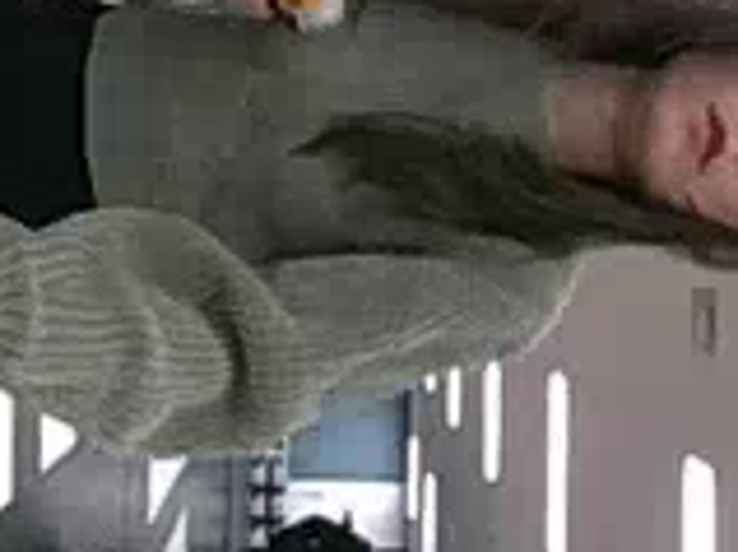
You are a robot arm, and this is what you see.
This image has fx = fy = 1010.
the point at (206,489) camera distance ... 9.9 meters.
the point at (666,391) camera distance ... 4.8 meters.
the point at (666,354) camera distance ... 4.8 meters.
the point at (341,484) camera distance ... 13.9 meters.
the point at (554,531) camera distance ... 6.7 meters.
